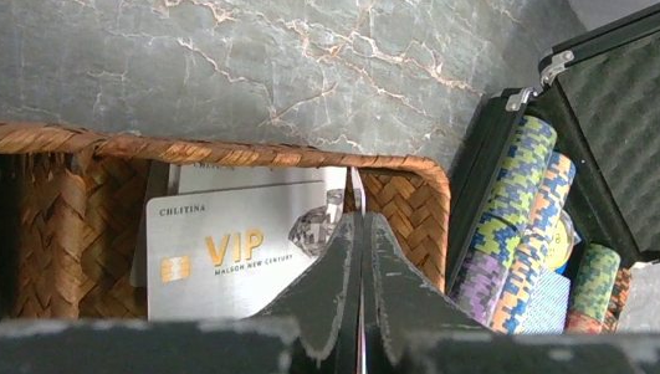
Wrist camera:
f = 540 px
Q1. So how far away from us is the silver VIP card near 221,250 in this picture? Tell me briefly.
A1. The camera is separated from the silver VIP card near 221,250 by 21.7cm.

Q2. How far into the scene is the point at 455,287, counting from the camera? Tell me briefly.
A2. The point at 455,287 has a depth from the camera of 32.5cm.

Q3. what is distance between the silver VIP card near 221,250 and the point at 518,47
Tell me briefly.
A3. The 3D distance between the silver VIP card near 221,250 and the point at 518,47 comes to 30.9cm.

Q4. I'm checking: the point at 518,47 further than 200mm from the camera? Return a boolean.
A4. True

